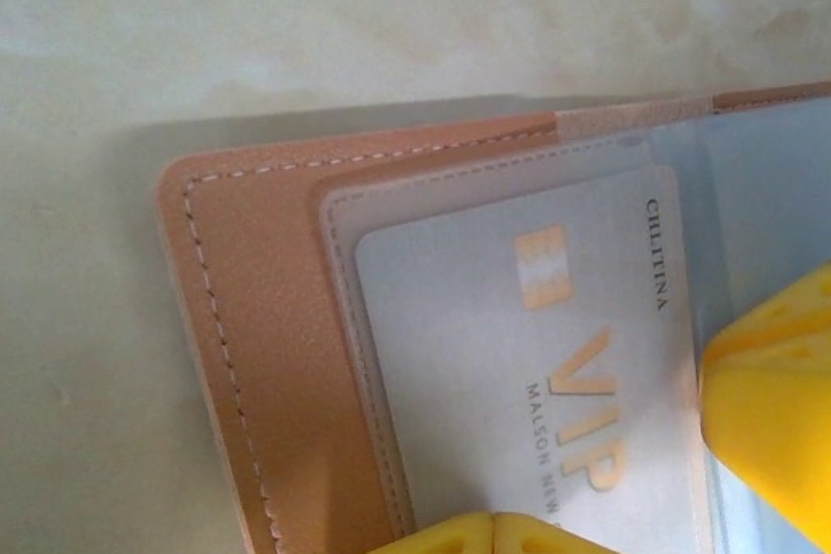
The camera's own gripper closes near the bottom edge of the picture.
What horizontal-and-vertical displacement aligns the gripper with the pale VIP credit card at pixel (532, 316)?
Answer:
0.006 metres right and 0.030 metres up
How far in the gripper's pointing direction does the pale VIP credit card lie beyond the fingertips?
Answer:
around 0.015 metres
